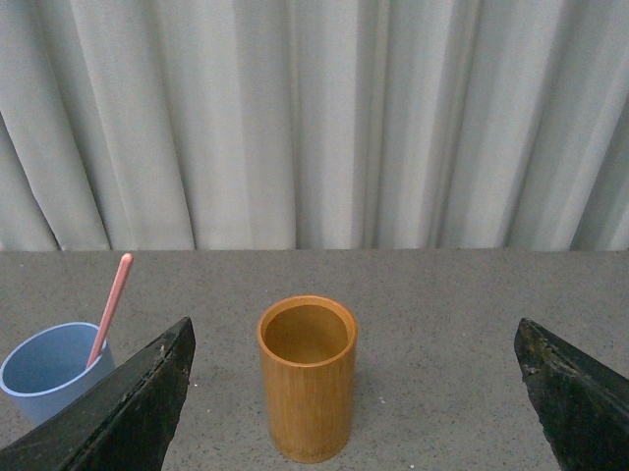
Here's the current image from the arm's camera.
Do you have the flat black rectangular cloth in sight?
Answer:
No.
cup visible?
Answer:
Yes.
